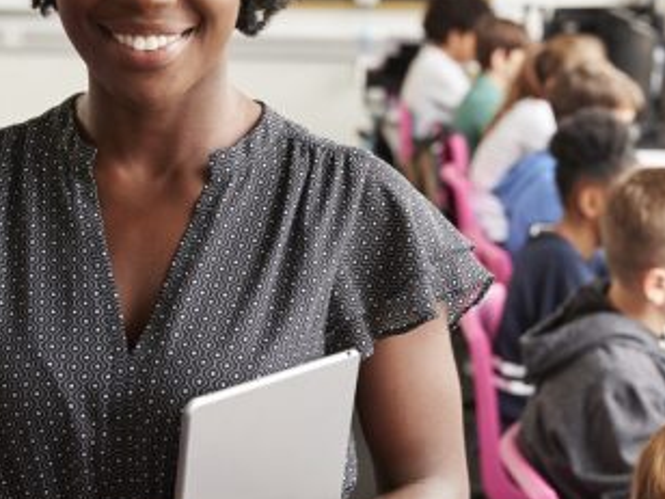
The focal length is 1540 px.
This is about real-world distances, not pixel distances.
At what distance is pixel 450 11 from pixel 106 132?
4813mm

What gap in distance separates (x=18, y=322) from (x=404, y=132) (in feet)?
16.0

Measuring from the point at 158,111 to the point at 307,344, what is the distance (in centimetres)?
21

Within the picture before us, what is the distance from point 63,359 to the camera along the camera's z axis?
114 cm

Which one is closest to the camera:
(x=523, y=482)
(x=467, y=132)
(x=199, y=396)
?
(x=199, y=396)

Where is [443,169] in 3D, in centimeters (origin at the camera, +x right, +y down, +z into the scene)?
(35, -25, 490)

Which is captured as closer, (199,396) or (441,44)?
(199,396)

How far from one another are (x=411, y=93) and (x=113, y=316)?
4.79m

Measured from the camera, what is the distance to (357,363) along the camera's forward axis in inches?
44.0

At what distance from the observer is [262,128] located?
1235mm

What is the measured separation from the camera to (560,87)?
4494 millimetres

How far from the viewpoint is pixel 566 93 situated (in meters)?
4.45

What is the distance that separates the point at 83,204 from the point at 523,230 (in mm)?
3143

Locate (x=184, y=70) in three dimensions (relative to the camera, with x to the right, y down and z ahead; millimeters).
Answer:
(-109, -133, 1149)

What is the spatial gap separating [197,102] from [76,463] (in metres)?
0.29

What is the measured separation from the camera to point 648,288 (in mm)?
2586

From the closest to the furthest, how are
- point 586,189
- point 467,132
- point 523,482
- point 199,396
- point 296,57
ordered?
1. point 199,396
2. point 523,482
3. point 586,189
4. point 467,132
5. point 296,57

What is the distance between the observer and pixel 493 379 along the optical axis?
3.04 meters

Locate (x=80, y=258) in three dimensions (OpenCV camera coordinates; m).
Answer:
(-0.19, 0.01, 1.17)

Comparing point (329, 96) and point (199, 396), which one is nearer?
point (199, 396)

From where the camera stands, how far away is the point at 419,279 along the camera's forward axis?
3.86 feet

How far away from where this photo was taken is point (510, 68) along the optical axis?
18.4ft

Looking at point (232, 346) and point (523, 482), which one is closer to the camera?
point (232, 346)
